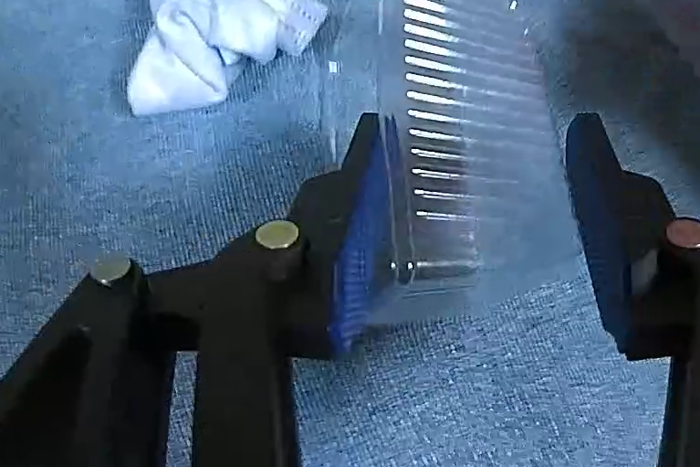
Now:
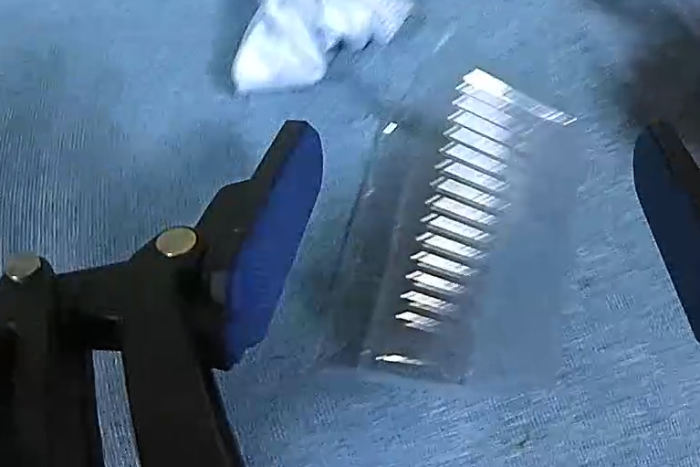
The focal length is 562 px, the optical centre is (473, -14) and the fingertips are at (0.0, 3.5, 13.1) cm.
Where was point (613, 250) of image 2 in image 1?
[561, 285]
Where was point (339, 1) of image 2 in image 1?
[240, 11]
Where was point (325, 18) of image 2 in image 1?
[222, 32]
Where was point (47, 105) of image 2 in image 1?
out of view
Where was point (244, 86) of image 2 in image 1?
[140, 108]
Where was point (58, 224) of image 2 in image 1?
out of view
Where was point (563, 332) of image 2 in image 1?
[514, 376]
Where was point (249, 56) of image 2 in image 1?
[142, 75]
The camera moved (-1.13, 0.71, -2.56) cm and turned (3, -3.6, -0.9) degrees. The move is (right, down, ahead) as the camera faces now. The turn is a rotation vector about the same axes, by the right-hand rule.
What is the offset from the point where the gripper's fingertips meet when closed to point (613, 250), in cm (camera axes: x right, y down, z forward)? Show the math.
In image 1: (561, 285)
Lens distortion: large, but it mostly cancels out here
With the camera's turn undone = (561, 285) rotated by (-3, 3.6, 0.9) degrees = (596, 329)
Shift in y = 329 − 250 = 79 px
Pixels from centre = 329 − (-14) = 343 px
Depth = (focal length × move down − pixels from centre × move ahead) ÷ shift = (562 × 0.71 − 343 × (-2.56)) ÷ 79 = (399.02 − (-878.08)) ÷ 79 = 1277.1 ÷ 79 = 16.2 cm
Right of the camera ≈ 4.5 cm
Down from the camera ≈ 8.5 cm
Offset = (right, down, depth) − fingertips = (4.5, 8.5, 16.2) − (0.0, 3.5, 13.1) = (4.5, 5.0, 3.1) cm
Would the fingertips close on that exact spot? no
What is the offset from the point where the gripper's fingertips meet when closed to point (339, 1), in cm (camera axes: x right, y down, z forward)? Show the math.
In image 1: (240, 11)
Lens distortion: too large to triangulate
Depth ≈ 16.3 cm
Right of the camera = (x − centre x) × depth ÷ focal length = (339 − 473) × 16.3 ÷ 562 = -3.9 cm
Down from the camera = (y − centre y) × depth ÷ focal length = (1 − (-14)) × 16.3 ÷ 562 = 0.4 cm
Offset = (right, down, depth) − fingertips = (-3.9, 0.4, 16.3) − (0.0, 3.5, 13.1) = (-3.9, -3.1, 3.2) cm
Would the fingertips close on that exact spot? no
